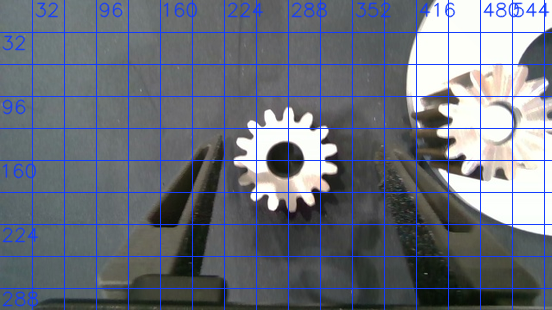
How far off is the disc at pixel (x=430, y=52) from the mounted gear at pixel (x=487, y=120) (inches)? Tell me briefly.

About 1.7 inches.

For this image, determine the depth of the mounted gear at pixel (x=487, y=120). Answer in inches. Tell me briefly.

Its depth is about 3.9 inches.

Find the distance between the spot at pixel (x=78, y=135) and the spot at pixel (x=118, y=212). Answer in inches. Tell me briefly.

roughly 1.7 inches

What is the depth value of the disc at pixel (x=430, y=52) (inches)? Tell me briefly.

Around 4.9 inches.

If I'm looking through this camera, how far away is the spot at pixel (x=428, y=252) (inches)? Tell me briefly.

Maybe 3.1 inches.

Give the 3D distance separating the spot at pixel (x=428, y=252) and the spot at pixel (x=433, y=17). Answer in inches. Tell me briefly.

Roughly 4.0 inches.

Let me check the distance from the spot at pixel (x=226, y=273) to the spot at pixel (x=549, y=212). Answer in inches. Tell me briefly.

Roughly 6.1 inches.

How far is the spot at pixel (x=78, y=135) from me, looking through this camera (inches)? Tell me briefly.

5.6 inches.

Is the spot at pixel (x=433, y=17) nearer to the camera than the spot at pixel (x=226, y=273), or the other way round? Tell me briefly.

The spot at pixel (x=433, y=17) is closest.

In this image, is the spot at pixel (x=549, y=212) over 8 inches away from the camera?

No

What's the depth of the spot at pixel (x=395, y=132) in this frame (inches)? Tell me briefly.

The spot at pixel (x=395, y=132) sits about 5.3 inches away.

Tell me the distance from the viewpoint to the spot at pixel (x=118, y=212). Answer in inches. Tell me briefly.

I'd say 5.7 inches.

